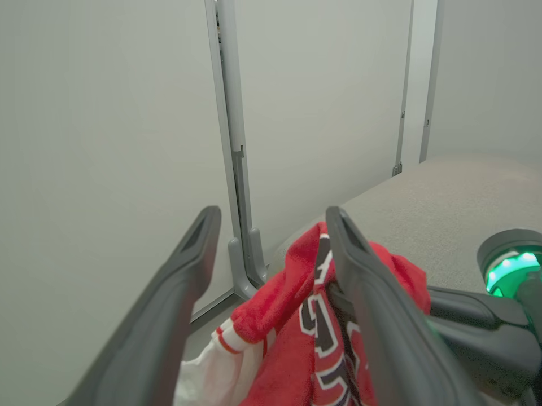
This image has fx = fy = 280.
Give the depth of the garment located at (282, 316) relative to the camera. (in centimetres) The garment located at (282, 316) sits about 13 centimetres away.
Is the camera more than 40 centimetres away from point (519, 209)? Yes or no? yes
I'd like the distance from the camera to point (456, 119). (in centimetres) Around 114 centimetres.
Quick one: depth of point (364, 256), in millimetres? Close to 74 millimetres.
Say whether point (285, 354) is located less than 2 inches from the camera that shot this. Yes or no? no
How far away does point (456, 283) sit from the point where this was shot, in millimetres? Point (456, 283) sits about 389 millimetres away.
